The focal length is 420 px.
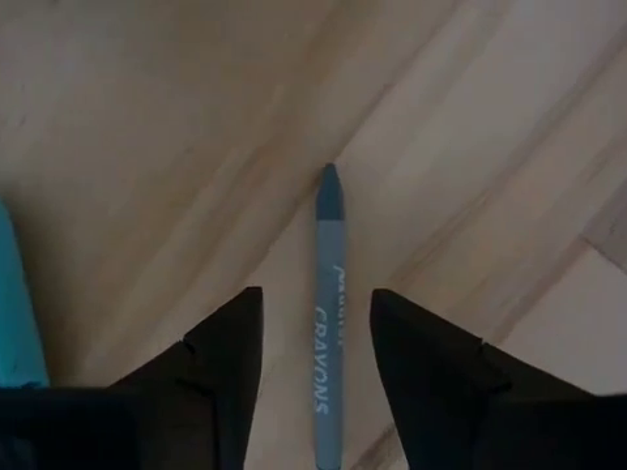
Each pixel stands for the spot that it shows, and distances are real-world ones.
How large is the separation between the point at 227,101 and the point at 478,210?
0.247ft

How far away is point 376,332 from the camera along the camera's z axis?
0.102 meters

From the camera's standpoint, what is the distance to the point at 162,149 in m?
0.113

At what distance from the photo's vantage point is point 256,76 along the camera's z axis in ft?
0.367

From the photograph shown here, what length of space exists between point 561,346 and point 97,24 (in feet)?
0.518

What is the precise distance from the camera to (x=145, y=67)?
110 mm

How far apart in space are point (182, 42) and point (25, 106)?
0.151 ft

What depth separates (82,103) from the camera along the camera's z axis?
0.360 ft

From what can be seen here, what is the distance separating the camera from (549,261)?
12.4cm

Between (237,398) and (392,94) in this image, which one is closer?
(237,398)

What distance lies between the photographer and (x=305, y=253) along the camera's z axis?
0.119 m

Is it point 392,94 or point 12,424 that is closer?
point 12,424

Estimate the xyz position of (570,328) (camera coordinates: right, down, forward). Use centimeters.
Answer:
(7.5, 2.7, 12.7)

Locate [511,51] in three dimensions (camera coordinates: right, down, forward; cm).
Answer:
(5.2, -4.9, 11.5)

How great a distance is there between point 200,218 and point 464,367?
7.8 centimetres

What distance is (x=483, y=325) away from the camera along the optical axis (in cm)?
12.5

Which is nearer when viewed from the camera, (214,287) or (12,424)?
(12,424)
